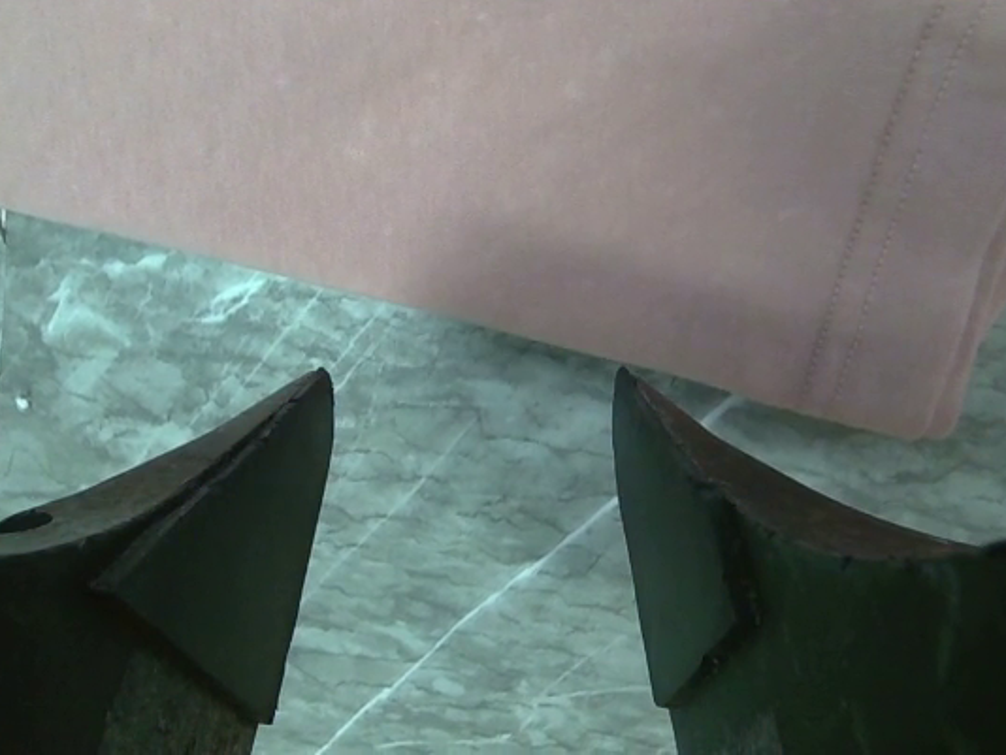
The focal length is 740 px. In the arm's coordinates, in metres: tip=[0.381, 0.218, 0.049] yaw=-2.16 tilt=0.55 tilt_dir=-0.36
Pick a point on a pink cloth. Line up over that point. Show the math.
Pink cloth: at (720, 119)
Going straight down, the gripper lands at: (494, 328)
Gap right in the image ~ 0.049 m
Gap up in the image ~ 0.051 m
Image right, in the arm's axes = (cos(yaw), sin(yaw)) = (cos(-2.16), sin(-2.16)) = (-0.556, -0.831)
Image up, in the arm's axes = (-sin(yaw), cos(yaw)) = (0.831, -0.556)
Move = gap right * image right + gap up * image up = 0.049 * (-0.556, -0.831) + 0.051 * (0.831, -0.556) = (0.015, -0.069) m
Goal = tip + move = (0.381, 0.218) + (0.015, -0.069) = (0.396, 0.149) m
Distance to move = sqrt(0.015**2 + (-0.069)**2) = 0.071 m
Already lined up (within 0.02 m)? 0.071 >= 0.02, so no
